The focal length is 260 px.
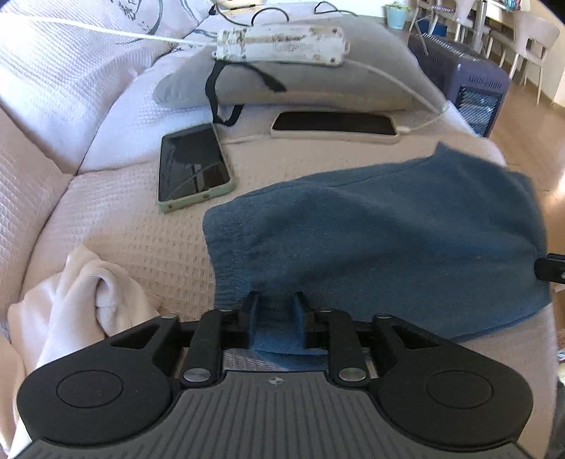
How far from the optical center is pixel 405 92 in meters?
0.268

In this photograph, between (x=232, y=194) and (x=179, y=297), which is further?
(x=232, y=194)

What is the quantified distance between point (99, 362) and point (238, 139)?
294mm

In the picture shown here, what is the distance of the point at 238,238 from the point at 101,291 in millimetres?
87

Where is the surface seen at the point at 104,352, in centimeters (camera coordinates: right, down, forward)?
(-5.1, 3.4, 6.1)

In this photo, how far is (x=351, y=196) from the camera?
160mm

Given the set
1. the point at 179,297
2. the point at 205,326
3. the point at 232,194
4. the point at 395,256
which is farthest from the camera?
the point at 232,194

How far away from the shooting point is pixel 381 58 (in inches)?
10.63

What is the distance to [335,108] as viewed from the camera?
0.305 m

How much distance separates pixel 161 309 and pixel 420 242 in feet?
0.636

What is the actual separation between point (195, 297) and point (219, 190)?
0.332 ft

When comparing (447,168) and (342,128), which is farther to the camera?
(342,128)

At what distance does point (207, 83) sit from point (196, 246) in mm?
216

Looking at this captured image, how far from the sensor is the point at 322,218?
0.522 feet

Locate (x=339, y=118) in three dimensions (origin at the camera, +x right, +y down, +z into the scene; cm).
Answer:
(7.9, -14.7, 29.8)

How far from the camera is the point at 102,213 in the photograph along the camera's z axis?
24.8 cm

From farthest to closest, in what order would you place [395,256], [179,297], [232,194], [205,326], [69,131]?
1. [69,131]
2. [232,194]
3. [179,297]
4. [395,256]
5. [205,326]

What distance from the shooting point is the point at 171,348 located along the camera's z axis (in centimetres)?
7.9

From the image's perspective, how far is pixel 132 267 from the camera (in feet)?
0.689

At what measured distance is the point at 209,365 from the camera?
0.065 m

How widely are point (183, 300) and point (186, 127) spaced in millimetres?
243

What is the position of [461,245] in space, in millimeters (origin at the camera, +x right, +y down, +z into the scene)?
(128, 6, 150)

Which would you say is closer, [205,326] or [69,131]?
[205,326]
